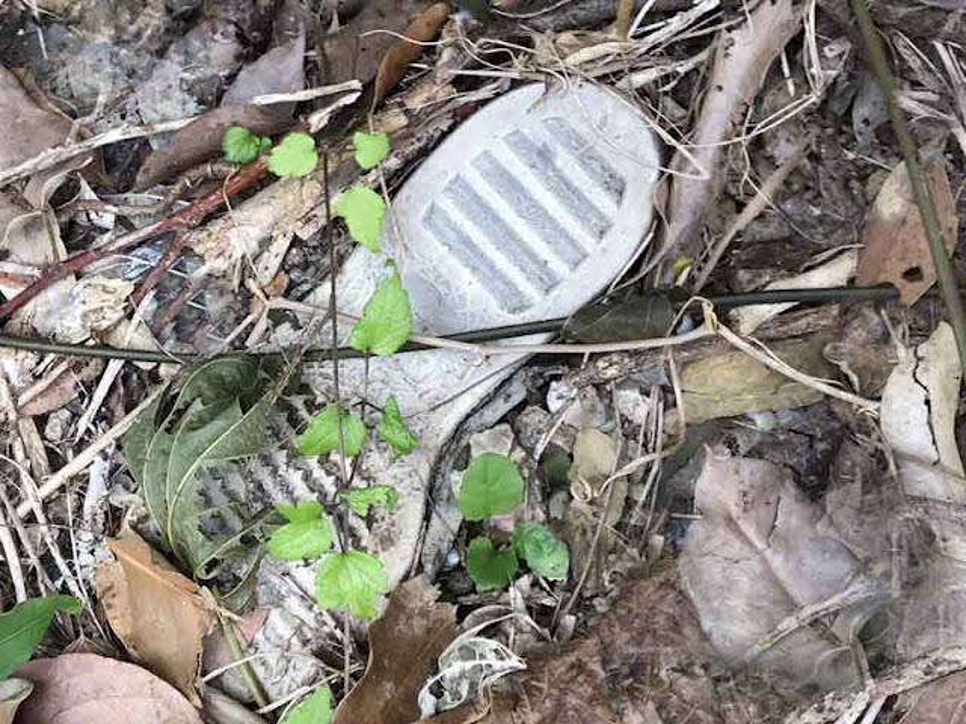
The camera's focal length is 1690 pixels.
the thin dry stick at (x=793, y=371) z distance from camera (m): 0.58
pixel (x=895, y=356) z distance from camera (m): 0.59
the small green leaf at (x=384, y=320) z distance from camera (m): 0.57
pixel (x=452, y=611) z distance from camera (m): 0.59
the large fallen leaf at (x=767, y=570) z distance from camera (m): 0.57
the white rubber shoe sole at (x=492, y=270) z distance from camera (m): 0.61
